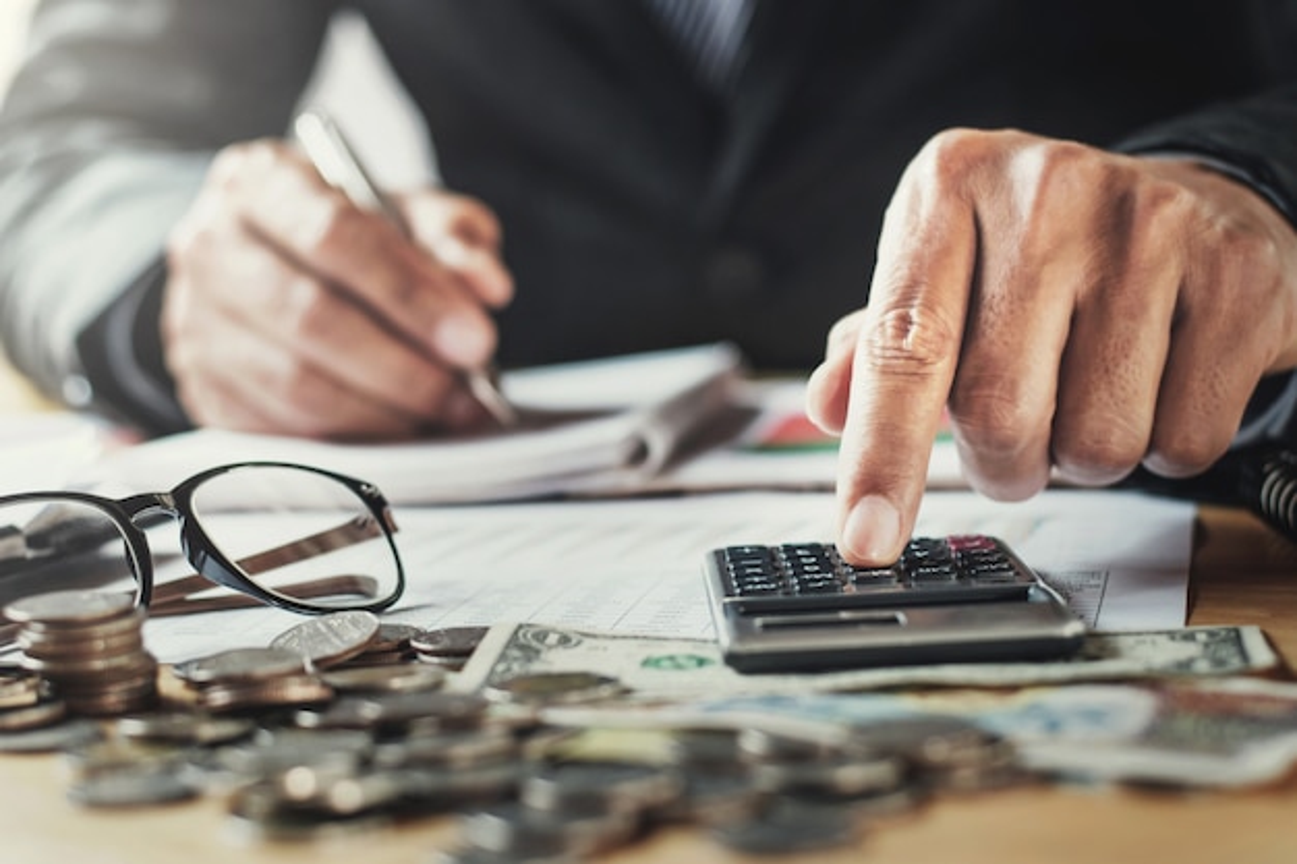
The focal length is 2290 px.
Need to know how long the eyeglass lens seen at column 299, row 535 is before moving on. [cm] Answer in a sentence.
Taking its longest dimension, the eyeglass lens seen at column 299, row 535 measures about 5.2 cm.
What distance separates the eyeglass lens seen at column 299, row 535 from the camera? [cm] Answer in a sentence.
The eyeglass lens seen at column 299, row 535 has a depth from the camera of 54.0 cm.
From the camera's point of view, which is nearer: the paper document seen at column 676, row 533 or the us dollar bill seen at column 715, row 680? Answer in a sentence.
Comparing the paper document seen at column 676, row 533 and the us dollar bill seen at column 715, row 680, the smaller distance from the camera belongs to the us dollar bill.
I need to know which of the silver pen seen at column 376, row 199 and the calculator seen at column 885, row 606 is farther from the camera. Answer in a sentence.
Out of the silver pen seen at column 376, row 199 and the calculator seen at column 885, row 606, the one further from the camera is the silver pen.
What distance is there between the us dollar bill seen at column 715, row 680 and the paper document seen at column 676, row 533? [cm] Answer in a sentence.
Between the us dollar bill seen at column 715, row 680 and the paper document seen at column 676, row 533, the distance is 13.2 cm.
